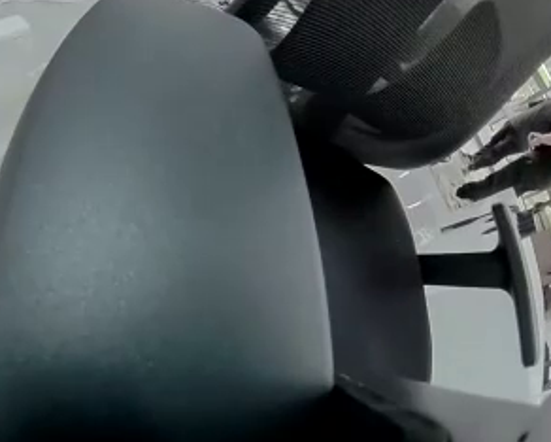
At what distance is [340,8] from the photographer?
0.792ft

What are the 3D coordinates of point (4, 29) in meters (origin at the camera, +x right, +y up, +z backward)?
(-0.806, 0.682, -0.556)

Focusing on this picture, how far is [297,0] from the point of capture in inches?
9.14

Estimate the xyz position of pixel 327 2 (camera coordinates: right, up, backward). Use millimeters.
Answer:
(60, 189, -236)

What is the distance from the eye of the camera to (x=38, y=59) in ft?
2.017

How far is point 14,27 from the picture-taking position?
22.87 inches

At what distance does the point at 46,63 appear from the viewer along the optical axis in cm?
62.8

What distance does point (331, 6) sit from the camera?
0.239 metres

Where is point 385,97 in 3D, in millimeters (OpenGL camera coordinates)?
(129, 134, -326)

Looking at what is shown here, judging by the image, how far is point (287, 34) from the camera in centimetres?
25.8

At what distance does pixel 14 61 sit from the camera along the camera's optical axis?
1.829 feet

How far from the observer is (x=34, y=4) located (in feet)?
2.160
